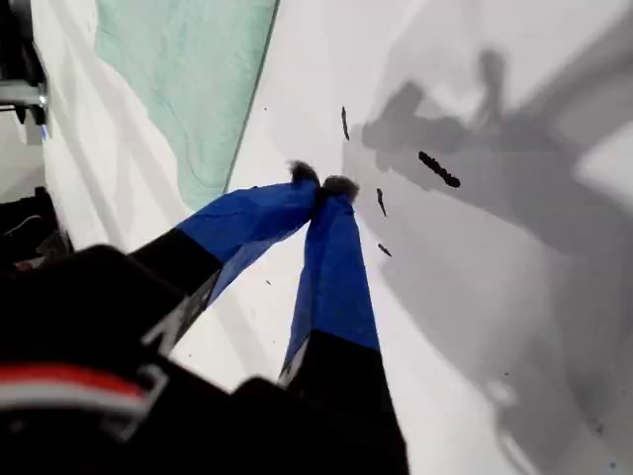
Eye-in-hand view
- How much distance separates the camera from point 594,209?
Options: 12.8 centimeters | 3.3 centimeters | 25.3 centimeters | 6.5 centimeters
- 12.8 centimeters
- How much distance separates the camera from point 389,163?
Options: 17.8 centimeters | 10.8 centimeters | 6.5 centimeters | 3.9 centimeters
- 17.8 centimeters
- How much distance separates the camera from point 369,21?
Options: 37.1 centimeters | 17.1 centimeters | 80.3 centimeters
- 17.1 centimeters
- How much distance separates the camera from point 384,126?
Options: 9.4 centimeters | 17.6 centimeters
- 17.6 centimeters
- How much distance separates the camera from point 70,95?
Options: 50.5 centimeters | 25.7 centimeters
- 50.5 centimeters
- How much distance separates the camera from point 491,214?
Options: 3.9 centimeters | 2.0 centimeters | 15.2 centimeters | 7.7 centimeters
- 15.2 centimeters
